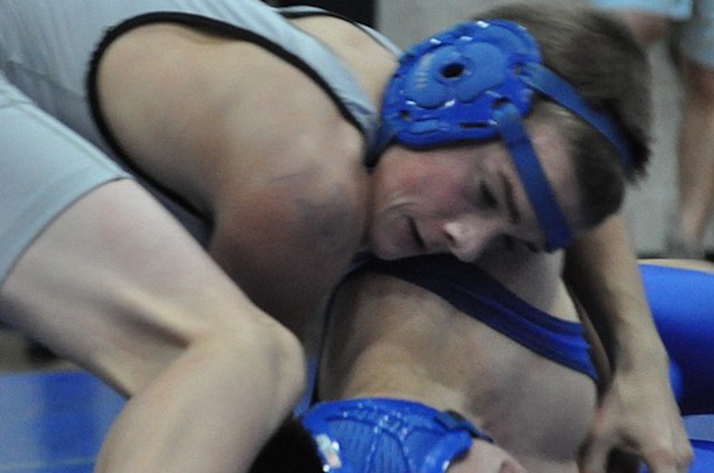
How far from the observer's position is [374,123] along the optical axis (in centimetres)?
426

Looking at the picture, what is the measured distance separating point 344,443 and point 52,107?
0.60 meters

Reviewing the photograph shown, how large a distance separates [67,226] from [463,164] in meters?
0.61

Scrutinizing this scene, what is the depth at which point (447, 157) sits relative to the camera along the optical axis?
4074mm

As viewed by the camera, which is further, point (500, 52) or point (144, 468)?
point (500, 52)

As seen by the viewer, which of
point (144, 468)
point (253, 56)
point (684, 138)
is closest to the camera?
point (144, 468)

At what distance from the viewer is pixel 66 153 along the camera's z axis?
3.72 meters

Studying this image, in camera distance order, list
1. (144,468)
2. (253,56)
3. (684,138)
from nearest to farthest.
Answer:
1. (144,468)
2. (253,56)
3. (684,138)

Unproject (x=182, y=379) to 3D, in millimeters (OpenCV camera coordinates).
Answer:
(-157, 129, 3430)

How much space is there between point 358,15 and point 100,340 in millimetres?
7004

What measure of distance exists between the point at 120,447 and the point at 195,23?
77 cm

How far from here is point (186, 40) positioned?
13.3ft

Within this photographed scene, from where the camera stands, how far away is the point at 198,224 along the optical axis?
4.18m

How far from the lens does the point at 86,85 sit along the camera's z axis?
412 cm

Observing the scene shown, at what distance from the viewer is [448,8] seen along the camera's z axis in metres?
12.0

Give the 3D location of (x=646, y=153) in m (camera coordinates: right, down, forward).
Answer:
(0.32, -0.09, 4.30)

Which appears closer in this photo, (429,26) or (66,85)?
(66,85)

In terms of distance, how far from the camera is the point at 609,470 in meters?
4.44

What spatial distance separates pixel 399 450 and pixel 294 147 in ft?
1.09

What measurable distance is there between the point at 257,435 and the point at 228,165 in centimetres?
46

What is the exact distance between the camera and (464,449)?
3852 mm

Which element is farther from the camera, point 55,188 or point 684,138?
point 684,138

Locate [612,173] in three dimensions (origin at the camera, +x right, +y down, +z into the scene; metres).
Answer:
(0.27, -0.07, 4.12)
